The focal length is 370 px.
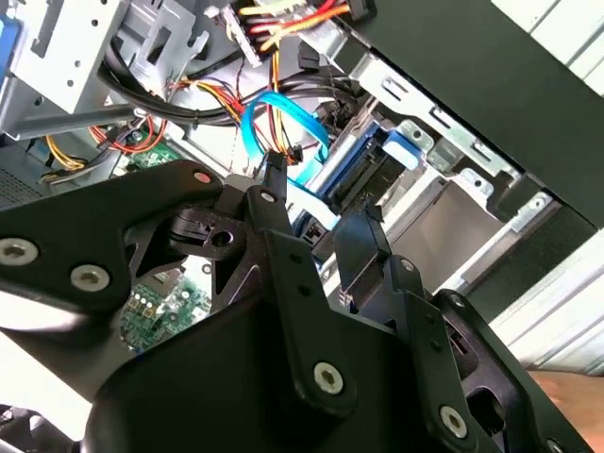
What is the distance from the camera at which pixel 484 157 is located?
0.15m

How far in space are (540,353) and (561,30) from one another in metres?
0.30

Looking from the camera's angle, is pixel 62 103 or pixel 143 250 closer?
pixel 143 250

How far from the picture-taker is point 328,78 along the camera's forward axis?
0.25 m

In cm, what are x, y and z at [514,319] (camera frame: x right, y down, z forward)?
(21.4, 9.5, 36.9)

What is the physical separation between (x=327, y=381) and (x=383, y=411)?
0.01m

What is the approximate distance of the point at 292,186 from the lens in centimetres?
17.3

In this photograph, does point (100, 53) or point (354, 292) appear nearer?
point (354, 292)

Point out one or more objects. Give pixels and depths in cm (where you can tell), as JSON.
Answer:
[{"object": "disk", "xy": [377, 156], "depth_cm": 17.7}, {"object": "light-blue cable", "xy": [249, 129]}]

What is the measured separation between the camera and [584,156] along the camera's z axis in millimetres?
146

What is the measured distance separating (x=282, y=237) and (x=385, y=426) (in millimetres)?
47

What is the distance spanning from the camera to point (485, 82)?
0.464 feet

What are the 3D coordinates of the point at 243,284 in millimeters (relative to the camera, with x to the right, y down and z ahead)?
(-15, 15, 97)

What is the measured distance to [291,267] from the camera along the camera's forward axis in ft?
0.28

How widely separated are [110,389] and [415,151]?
0.490 feet

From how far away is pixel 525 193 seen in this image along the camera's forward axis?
158mm

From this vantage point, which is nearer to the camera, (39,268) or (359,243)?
(39,268)

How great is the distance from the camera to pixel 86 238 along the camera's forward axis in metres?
0.07
